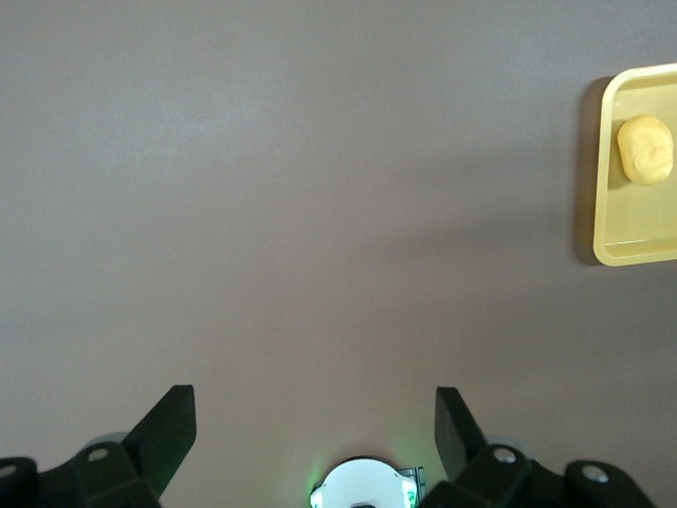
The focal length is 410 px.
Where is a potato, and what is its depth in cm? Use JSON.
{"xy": [645, 149], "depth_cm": 52.9}
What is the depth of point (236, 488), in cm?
71.2
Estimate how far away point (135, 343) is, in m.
0.635
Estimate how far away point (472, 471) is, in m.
0.103
